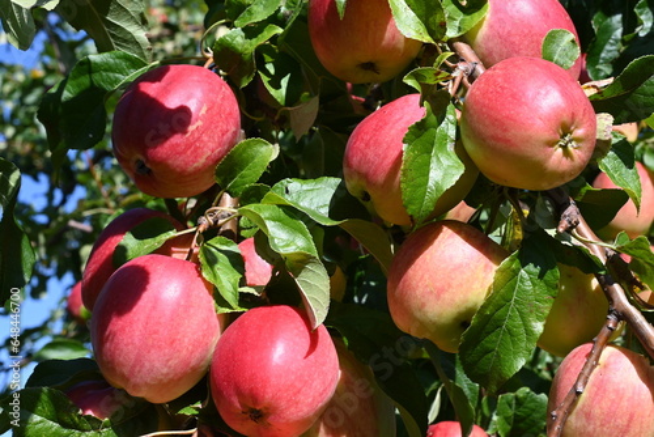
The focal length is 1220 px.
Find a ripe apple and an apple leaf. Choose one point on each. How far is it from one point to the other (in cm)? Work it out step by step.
Ripe apple: pixel (154, 327), depth ≈ 61.4 cm
Apple leaf: pixel (510, 314), depth ≈ 59.8 cm
Gap across the image ≈ 17.7 cm
Depth gap = 61.4 − 59.8 = 1.6 cm
Distance = √(gap across the image² + depth gap²) = √(17.7² + 1.6²) = 17.8 cm
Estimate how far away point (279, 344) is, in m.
0.593
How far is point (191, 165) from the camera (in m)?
0.667
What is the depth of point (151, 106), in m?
0.663
